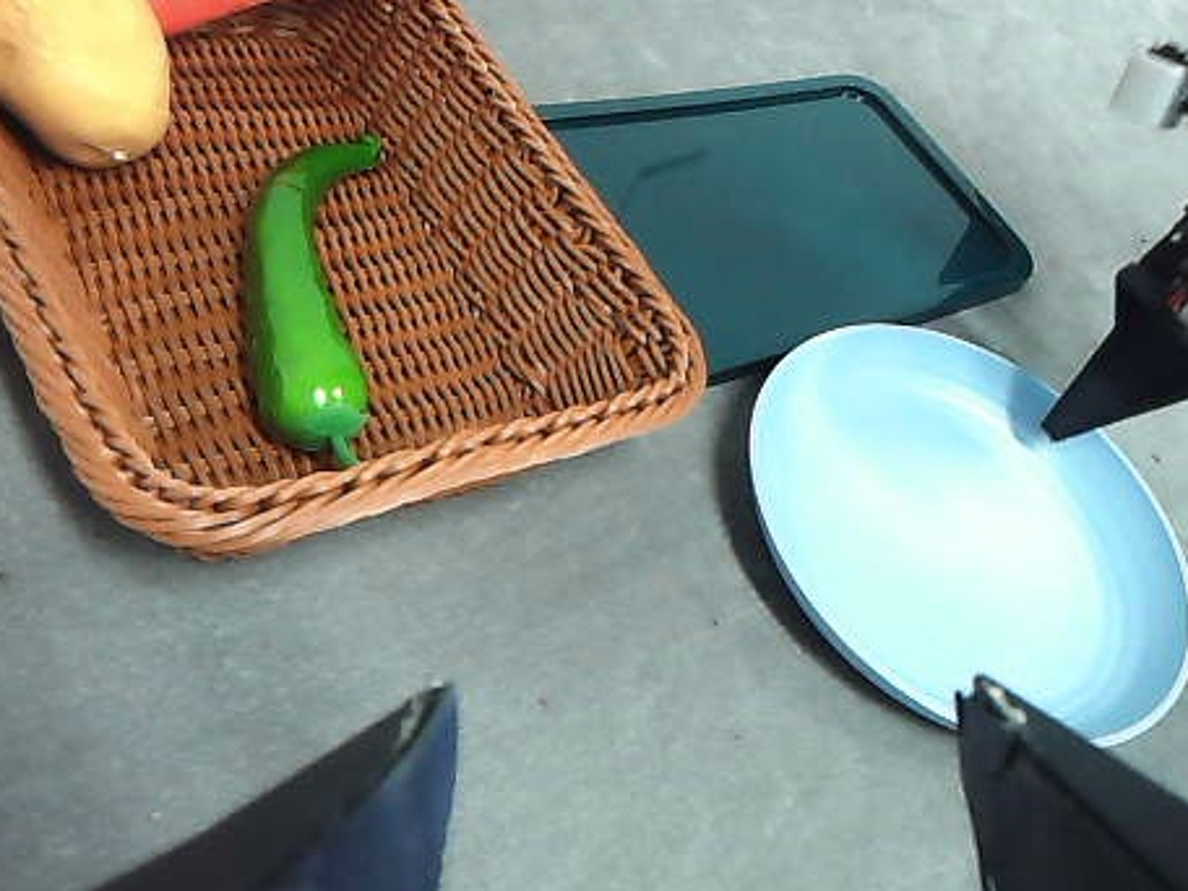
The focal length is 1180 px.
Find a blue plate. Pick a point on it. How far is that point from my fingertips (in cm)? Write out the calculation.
Where the fingertips would meet: at (711, 719), depth ≈ 13.3 cm
Blue plate: at (965, 532), depth ≈ 48.7 cm
Ahead = object depth - fingertip depth = 48.7 - 13.3 = 35.4 cm
Right of the fingertips ≈ 10.4 cm
Down from the fingertips ≈ -0.5 cm
Straight-line distance = sqrt(ahead^2 + right^2 + down^2) = sqrt(35.4^2 + 10.4^2 + (-0.5)^2) = 36.9 cm
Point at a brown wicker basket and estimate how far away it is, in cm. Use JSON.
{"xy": [537, 191], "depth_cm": 42.7}
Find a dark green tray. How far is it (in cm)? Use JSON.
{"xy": [788, 209], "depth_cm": 56.7}
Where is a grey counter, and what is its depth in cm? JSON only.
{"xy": [587, 717], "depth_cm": 37.1}
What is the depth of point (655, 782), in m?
0.367
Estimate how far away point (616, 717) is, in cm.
37.5
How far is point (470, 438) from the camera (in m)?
0.331
